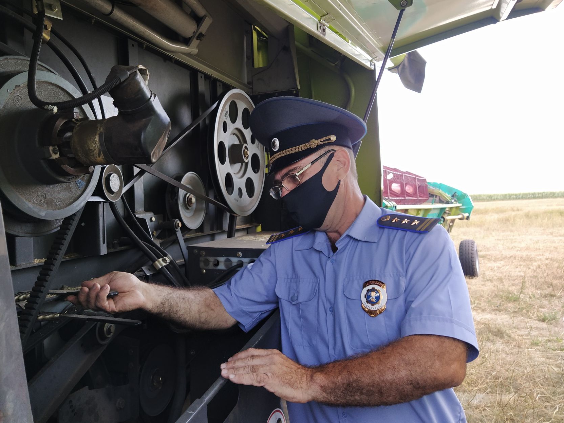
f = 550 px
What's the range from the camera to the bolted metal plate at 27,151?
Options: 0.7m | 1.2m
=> 1.2m
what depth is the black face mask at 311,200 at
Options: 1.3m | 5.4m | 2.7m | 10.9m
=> 1.3m
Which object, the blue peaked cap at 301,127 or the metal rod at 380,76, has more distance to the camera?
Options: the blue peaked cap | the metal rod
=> the metal rod
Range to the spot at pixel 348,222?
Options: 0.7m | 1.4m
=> 1.4m
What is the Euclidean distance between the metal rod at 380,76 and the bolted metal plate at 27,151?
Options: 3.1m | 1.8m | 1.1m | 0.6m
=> 1.1m
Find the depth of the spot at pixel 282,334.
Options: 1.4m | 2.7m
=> 1.4m
